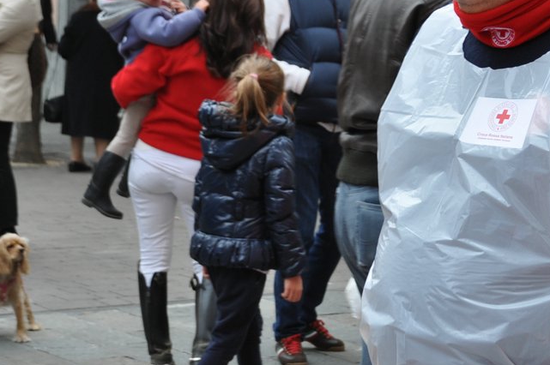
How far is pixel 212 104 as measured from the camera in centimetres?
585

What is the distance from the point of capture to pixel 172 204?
261 inches

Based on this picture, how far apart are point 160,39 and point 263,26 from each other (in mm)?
464

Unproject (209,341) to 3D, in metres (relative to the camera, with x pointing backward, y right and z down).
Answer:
(-5.98, -0.25, 0.62)

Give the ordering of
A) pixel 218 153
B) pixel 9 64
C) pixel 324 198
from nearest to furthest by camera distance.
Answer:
pixel 218 153 → pixel 324 198 → pixel 9 64

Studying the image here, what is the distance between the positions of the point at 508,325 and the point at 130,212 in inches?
401

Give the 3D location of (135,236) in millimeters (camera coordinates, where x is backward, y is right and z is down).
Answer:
(-11043, -1009, 385)

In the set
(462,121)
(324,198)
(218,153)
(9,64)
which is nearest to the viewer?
(462,121)

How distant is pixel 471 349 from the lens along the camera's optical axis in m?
2.50

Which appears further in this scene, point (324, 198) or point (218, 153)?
point (324, 198)

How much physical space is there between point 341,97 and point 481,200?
3.03 metres

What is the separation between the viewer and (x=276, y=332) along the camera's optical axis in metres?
7.17

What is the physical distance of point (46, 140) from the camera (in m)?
18.4

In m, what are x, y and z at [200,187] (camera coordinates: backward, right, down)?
(-5.92, -0.29, 0.02)

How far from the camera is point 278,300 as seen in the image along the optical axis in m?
7.08

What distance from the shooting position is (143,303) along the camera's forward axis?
6.69 m

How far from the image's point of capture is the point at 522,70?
2.54 metres

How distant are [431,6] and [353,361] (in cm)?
260

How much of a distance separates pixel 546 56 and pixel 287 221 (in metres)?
3.28

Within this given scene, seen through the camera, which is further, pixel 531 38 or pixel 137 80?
pixel 137 80

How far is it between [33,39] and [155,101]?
4.29 meters

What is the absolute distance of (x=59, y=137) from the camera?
1876cm
